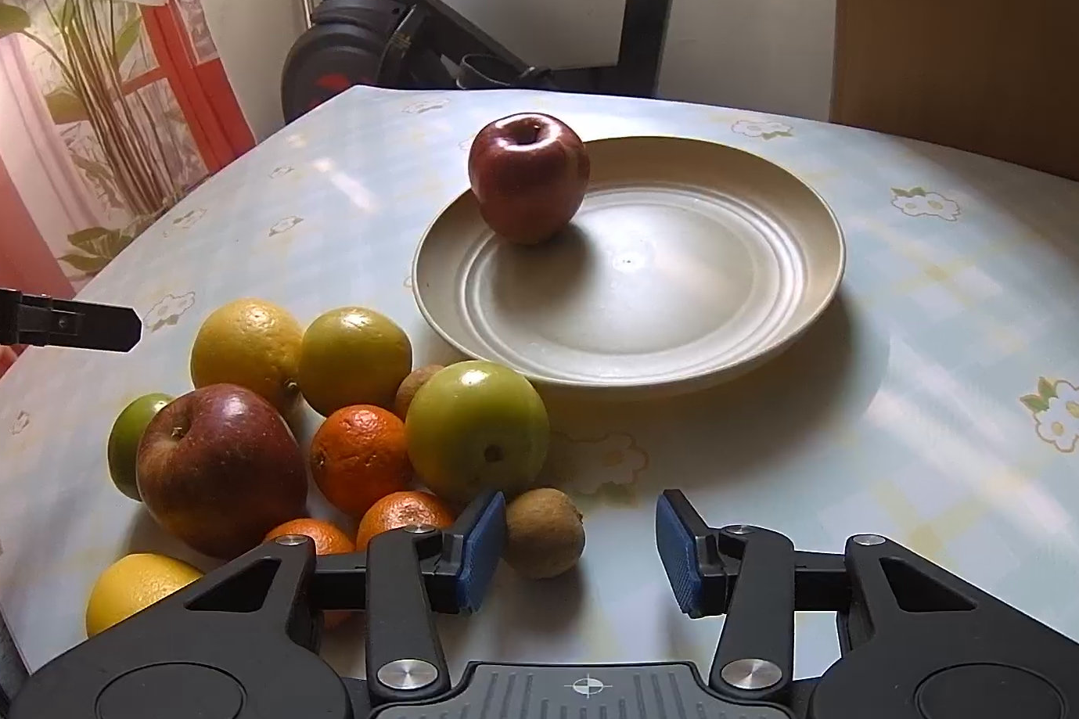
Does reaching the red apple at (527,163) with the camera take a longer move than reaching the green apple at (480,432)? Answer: yes
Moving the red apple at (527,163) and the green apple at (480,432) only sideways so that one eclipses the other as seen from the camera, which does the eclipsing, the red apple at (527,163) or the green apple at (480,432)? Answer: the green apple
